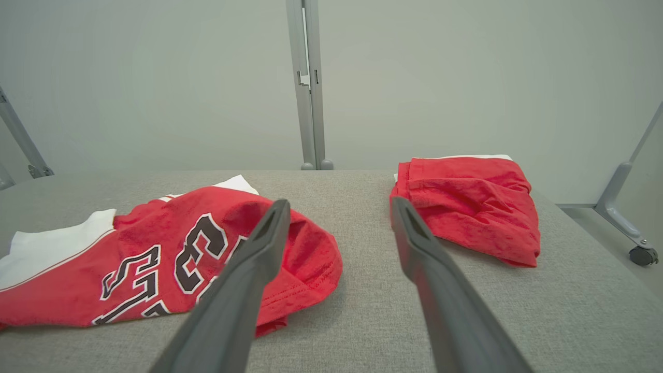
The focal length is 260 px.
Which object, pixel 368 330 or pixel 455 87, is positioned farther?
pixel 455 87

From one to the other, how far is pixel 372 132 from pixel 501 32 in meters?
0.378

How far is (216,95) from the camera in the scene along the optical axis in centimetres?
69.2

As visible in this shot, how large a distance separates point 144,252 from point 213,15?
591 millimetres

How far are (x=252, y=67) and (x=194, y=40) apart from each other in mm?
153

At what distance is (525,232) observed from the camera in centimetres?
25.0

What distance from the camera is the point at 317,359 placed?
193mm

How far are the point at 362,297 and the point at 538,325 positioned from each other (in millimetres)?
151

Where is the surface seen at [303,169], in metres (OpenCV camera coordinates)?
(-0.085, -0.048, 0.783)

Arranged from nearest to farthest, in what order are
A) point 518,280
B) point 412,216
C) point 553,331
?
point 412,216
point 553,331
point 518,280

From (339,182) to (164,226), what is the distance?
0.248 m

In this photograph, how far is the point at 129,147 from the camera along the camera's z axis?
79.4 cm

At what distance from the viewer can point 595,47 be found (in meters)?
0.587

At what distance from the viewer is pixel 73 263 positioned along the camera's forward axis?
0.823 ft

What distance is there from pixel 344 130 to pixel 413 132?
0.633ft

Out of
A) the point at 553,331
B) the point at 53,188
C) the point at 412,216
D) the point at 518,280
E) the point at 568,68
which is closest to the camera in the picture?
the point at 412,216

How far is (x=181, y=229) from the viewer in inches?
9.86

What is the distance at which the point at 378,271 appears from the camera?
258 millimetres

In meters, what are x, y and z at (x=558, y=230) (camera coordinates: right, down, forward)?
(0.291, 0.059, 0.322)

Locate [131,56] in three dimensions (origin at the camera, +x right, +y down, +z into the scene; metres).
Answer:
(-0.527, -0.338, 0.652)

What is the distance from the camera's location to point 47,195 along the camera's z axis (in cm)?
41.5

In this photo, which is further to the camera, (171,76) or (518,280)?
(171,76)

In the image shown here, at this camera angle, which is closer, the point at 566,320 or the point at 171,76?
the point at 566,320
